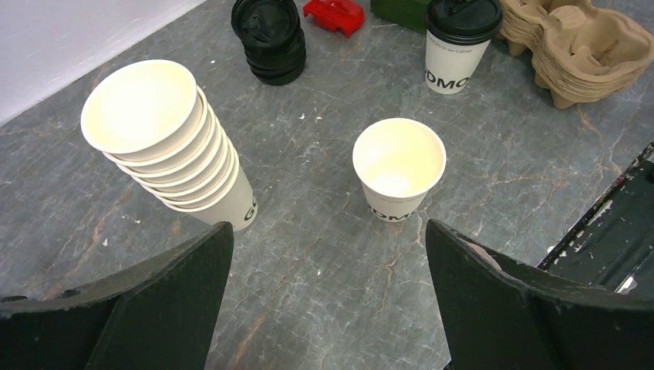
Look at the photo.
**Question:** if the hand moves 300 mm straight ahead, does it still fall short of the cup @ x=398, y=153
Answer in JSON.
**Answer:** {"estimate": false}

**Question:** Before grasping the cup @ x=398, y=153, does the gripper need to go left? Answer in JSON.
**Answer:** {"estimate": false}

**Question:** lateral delta fingertips to the black lid @ x=464, y=21
Answer in millimetres. Answer in JSON. Positive means right.
**Answer:** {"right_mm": 157}

**Question:** How far ahead, along the approach direction, is the black lid @ x=464, y=21 from the gripper fingers in millimetres? Answer in JSON.
**Answer:** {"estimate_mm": 308}

